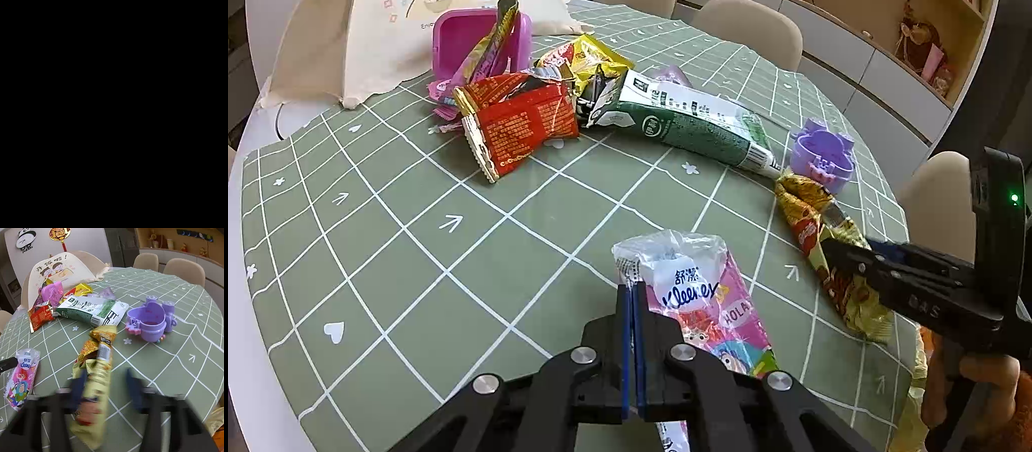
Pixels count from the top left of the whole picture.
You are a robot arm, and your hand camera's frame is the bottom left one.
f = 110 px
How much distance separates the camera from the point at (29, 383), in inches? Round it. Approx. 5 in
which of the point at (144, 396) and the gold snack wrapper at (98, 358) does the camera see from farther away The gold snack wrapper at (98, 358)
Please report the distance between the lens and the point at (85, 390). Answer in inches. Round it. Approx. 3 in
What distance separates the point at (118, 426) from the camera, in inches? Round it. Approx. 3 in
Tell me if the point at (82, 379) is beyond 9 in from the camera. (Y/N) N
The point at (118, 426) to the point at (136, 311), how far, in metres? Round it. Approx. 0.16 m
